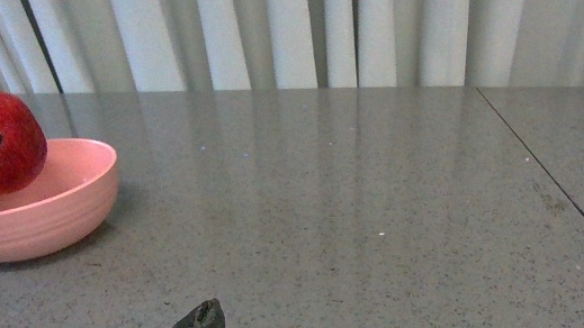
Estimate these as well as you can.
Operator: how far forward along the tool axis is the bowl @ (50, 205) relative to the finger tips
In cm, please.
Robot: 17.2cm
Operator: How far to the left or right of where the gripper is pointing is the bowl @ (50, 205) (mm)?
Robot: left 205mm
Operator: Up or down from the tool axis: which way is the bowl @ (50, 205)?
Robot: down
